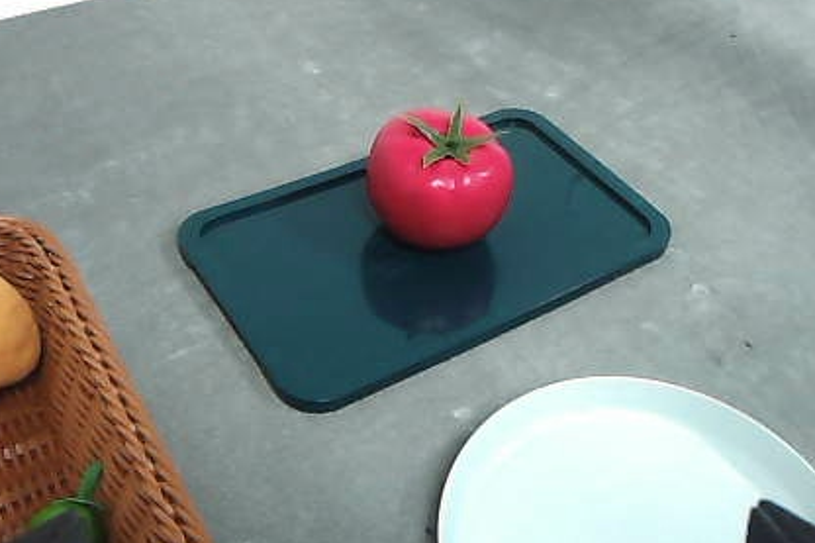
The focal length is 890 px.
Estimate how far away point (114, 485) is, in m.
0.355
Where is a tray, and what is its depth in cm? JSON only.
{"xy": [292, 296], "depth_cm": 48.9}
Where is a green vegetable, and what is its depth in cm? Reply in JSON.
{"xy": [91, 483], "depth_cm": 36.0}
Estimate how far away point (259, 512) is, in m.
0.400
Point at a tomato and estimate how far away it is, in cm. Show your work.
Pixel: (441, 179)
Opposite edges: (367, 179), (514, 179)
Apparent size = 514 - 367 = 147 px
Physical size ≈ 8.3 cm
Depth = focal length × physical size / apparent size = 890 × 8.3 / 147 = 50.3 cm
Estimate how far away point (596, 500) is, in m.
0.413
